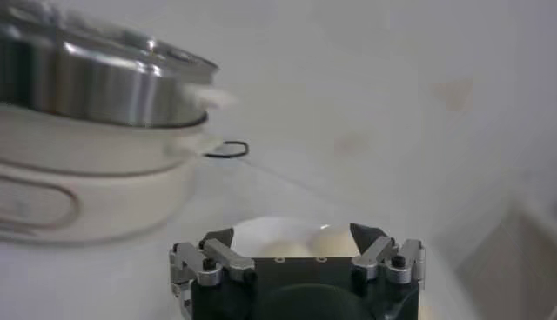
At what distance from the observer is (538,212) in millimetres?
567

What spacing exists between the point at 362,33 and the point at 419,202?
0.380 meters

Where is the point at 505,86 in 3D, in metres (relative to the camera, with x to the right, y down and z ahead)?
(0.432, -0.152, 0.545)

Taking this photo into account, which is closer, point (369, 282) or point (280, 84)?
point (369, 282)

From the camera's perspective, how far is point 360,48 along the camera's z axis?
1.970 ft

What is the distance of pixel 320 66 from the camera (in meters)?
0.628

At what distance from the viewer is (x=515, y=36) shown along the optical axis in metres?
0.527

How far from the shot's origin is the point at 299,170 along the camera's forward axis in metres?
0.681

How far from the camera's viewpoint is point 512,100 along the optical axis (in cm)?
54.6

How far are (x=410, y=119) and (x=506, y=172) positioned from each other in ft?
0.702

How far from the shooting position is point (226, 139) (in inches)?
28.06

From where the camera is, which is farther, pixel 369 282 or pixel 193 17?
pixel 193 17

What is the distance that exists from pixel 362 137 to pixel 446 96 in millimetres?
182

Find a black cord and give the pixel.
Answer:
[228, 150]

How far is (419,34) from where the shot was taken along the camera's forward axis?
22.35 inches

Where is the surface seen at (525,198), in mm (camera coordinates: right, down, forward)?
(490, 67, 569)

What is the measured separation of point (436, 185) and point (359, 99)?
247 millimetres

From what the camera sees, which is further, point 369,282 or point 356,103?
point 356,103
